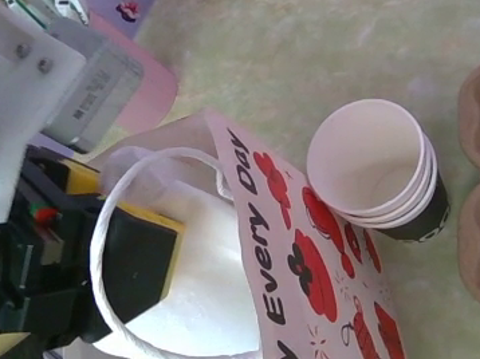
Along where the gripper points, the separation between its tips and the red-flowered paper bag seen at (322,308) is 16.2cm.
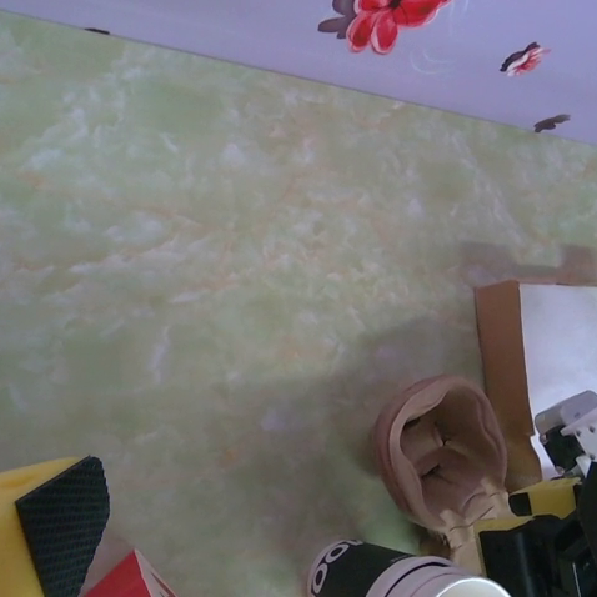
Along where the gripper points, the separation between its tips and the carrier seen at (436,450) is 24.0cm.
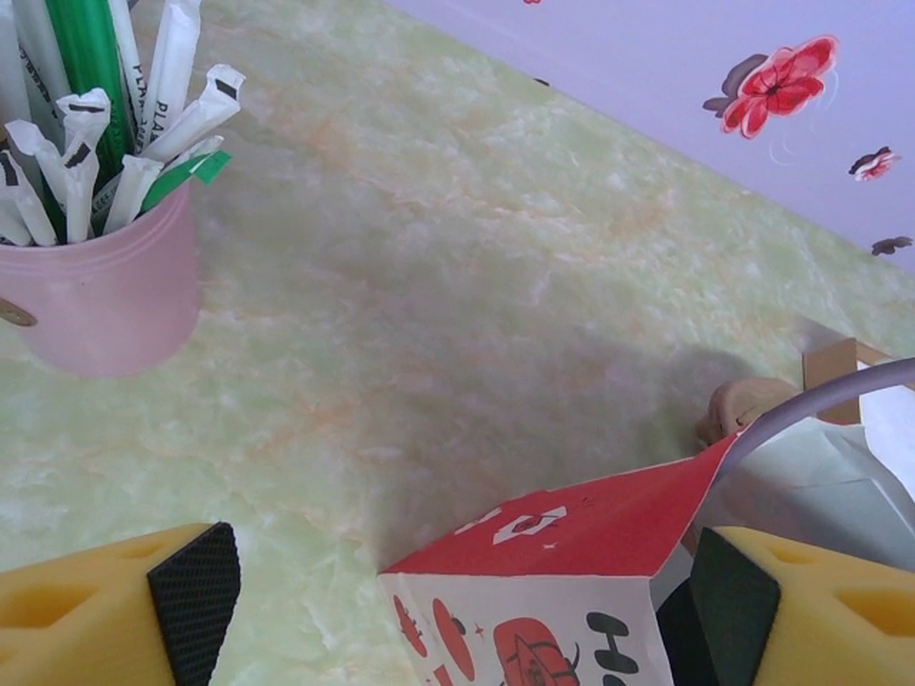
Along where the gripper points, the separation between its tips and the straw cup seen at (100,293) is 16.2cm.
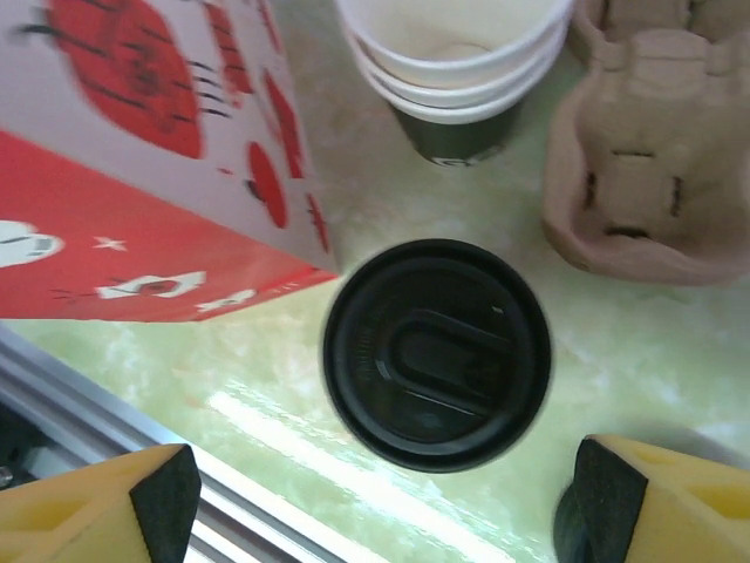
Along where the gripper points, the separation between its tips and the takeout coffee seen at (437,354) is 6.8cm.
